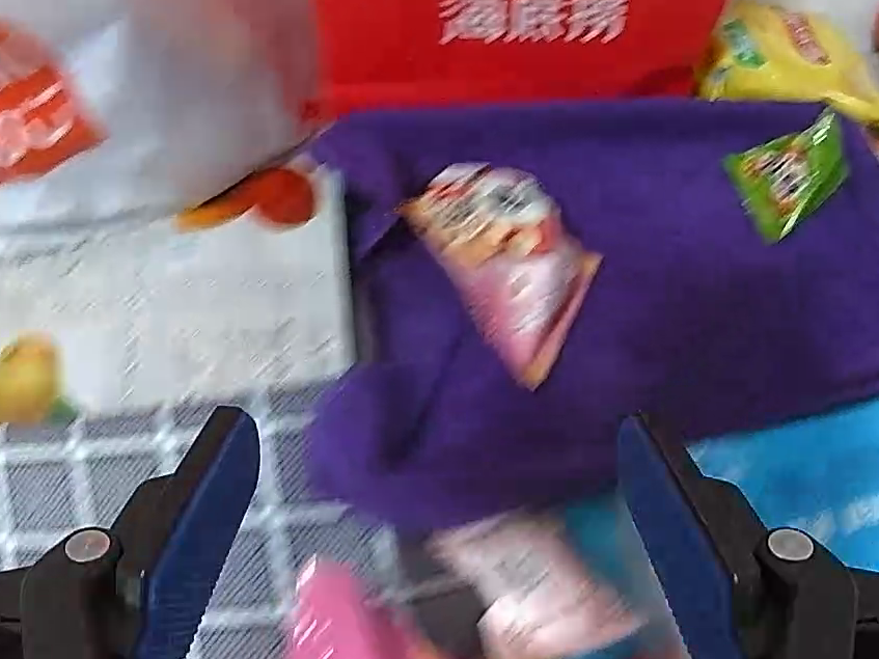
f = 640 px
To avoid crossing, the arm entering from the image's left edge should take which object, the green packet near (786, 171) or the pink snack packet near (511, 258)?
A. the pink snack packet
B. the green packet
A.
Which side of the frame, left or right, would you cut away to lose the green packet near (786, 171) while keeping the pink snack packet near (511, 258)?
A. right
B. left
A.
